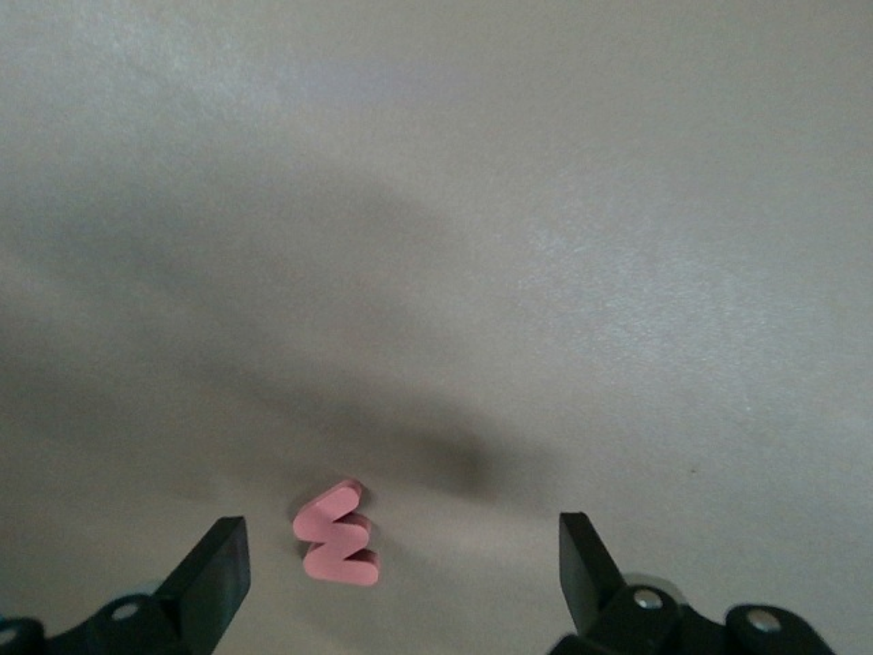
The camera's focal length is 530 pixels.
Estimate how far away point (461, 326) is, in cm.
17.6
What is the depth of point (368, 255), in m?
0.173
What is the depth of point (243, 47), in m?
0.164
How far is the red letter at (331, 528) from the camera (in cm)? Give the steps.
Real size ≈ 3.2 cm
Edge pixels: (324, 493), (343, 581)
Size in pixels = sqrt((343 - 324)^2 + (581 - 493)^2) = 90 px
Depth = focal length * real size / size in pixels = 530 * 3.2 / 90 = 18.8 cm
